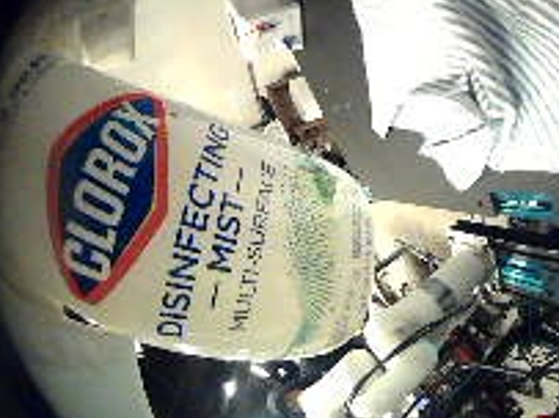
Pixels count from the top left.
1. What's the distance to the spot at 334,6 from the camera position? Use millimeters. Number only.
298
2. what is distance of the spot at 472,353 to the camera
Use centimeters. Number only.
134.8
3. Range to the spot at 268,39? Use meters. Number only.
0.498
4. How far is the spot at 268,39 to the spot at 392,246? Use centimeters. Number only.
308.7
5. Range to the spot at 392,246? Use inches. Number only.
110.7
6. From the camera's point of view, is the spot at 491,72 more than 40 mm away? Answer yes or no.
yes
